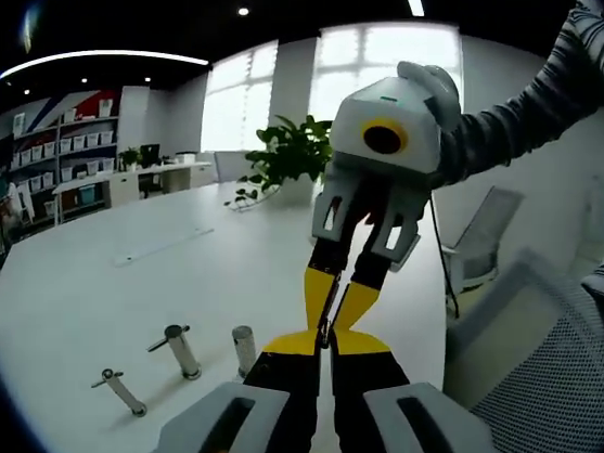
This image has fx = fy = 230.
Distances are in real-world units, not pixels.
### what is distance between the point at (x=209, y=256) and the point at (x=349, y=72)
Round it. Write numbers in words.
two hundred seventy-four centimetres

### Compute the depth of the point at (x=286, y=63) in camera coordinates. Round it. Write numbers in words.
two hundred fifty-five centimetres

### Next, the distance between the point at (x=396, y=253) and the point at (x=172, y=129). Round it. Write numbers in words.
five hundred eighty-two centimetres

